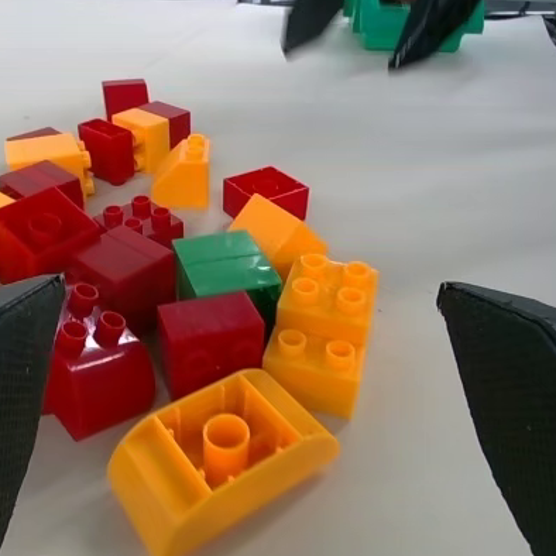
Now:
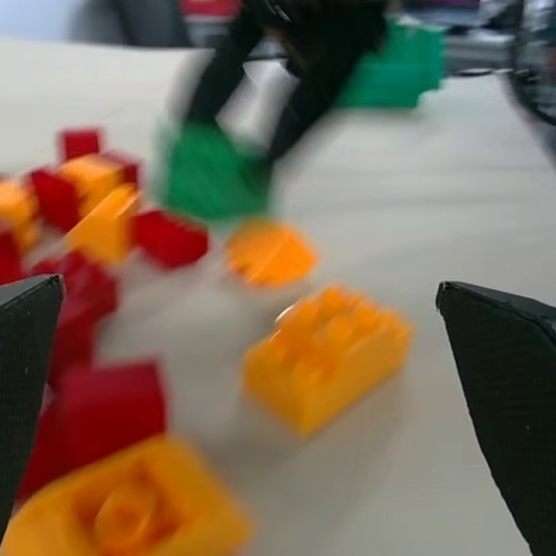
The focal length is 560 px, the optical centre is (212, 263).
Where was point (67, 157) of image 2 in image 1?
[116, 110]
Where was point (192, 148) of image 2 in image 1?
moved
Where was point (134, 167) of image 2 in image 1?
[180, 119]
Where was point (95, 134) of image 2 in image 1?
[139, 88]
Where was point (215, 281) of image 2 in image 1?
hidden
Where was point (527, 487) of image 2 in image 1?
on the gripper
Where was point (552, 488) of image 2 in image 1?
on the gripper
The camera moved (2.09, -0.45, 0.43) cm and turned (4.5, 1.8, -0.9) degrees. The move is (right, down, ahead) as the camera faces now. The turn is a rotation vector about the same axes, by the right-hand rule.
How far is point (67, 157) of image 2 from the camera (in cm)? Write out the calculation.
Match in image 1: (116, 110)
Lens distortion: small
Corrected for the turn = (116, 110) rotated by (-4.5, -1.8, 0.9) degrees = (102, 154)
Shift in x = 102 - 67 = 35 px
Pixels from centre = 102 - 212 = -110 px
Depth = (focal length · move right - pixels from centre · move ahead) / shift = (560 · 2.09 - (-110) · 0.43) / 35 = (1170.4 - (-47.3)) / 35 = 1217.7 / 35 = 34.8 cm
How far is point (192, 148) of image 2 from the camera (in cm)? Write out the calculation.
Match in image 1: it moved, so can't triangulate
Depth ≈ 21.9 cm
